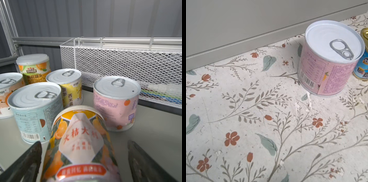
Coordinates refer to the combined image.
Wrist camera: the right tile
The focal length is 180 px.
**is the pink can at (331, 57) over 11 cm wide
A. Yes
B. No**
B

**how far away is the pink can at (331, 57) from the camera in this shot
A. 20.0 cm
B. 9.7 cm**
A

